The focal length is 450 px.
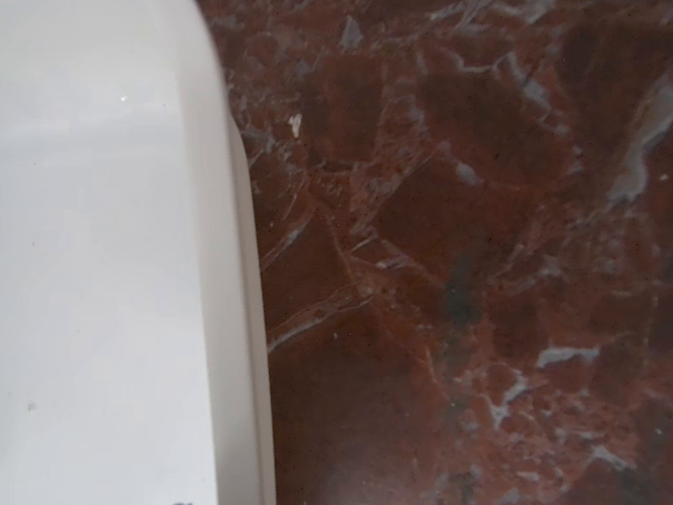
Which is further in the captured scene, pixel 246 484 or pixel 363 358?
pixel 363 358

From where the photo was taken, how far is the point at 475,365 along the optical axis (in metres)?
0.145

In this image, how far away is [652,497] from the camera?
0.143 m

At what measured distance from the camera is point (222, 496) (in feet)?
0.249

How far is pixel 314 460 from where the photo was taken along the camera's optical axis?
0.488 ft

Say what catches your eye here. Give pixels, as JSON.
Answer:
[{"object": "storage box", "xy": [86, 77]}]

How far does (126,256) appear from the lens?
0.484ft

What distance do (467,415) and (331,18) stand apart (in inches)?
4.73

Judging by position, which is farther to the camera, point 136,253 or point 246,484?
point 136,253

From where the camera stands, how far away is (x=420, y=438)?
146 mm

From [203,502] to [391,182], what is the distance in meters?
0.120

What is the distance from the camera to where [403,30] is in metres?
0.145

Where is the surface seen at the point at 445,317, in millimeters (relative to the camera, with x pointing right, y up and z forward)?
(30, -18, 145)

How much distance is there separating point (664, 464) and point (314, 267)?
104 mm

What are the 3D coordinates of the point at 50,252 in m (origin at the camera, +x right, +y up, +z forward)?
(-0.107, 0.000, 0.148)

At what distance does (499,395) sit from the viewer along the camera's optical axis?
0.145m

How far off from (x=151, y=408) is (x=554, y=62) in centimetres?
15.9

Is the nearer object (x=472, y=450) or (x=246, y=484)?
(x=246, y=484)
